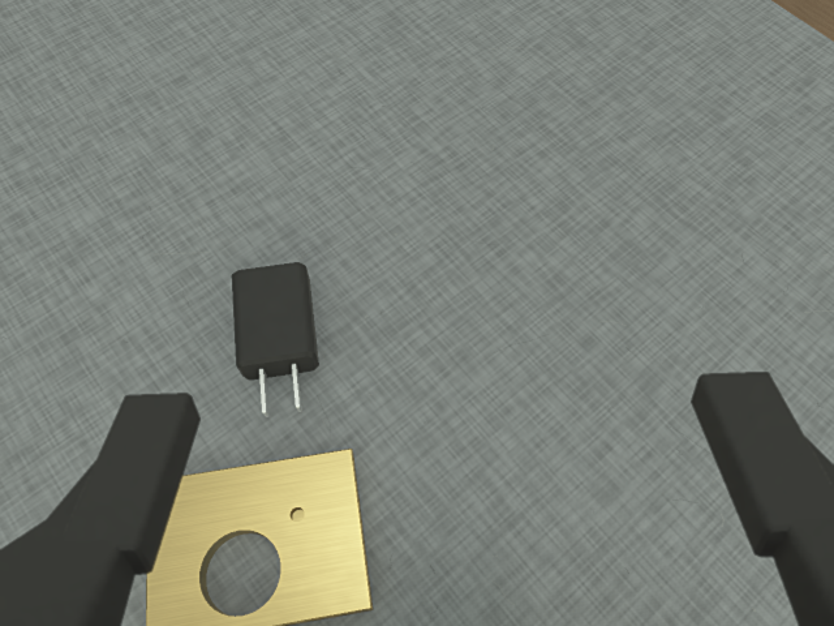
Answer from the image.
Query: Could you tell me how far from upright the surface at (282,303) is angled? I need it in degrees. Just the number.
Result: 90
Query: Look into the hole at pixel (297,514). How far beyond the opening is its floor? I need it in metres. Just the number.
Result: 0.005
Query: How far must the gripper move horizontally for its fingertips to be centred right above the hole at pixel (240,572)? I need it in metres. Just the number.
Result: 0.065
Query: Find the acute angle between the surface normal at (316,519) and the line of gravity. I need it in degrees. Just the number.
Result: 0
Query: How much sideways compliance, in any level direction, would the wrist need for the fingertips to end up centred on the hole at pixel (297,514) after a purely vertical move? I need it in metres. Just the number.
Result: 0.046
